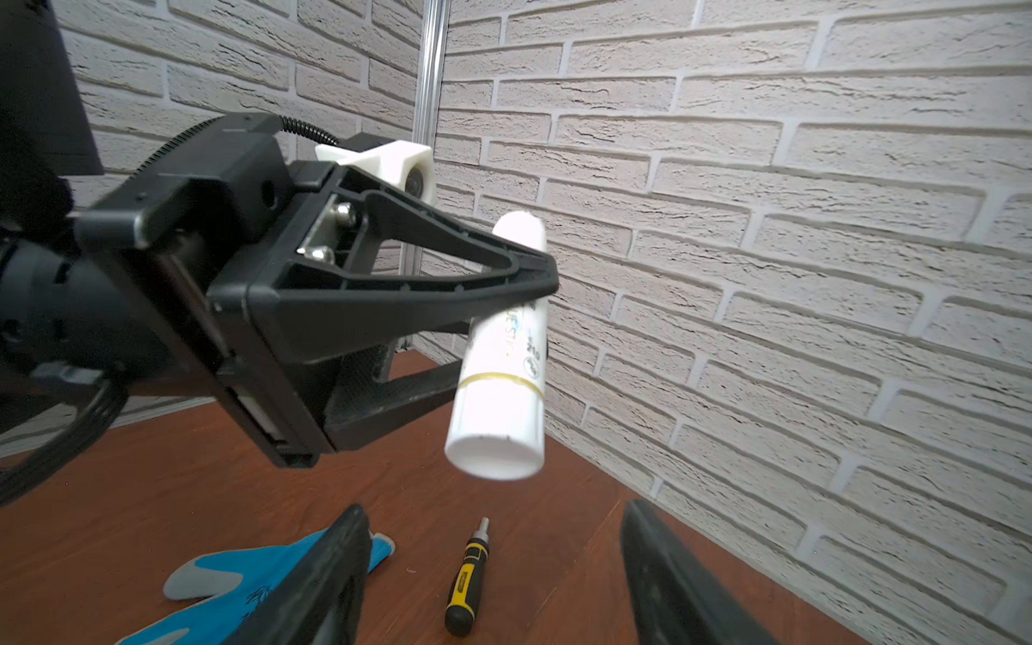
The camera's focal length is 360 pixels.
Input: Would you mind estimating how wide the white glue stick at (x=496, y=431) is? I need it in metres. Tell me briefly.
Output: Close to 0.023 meters.
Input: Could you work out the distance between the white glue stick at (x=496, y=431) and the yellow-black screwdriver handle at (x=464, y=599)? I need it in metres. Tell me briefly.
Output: Best guess: 0.324 meters.
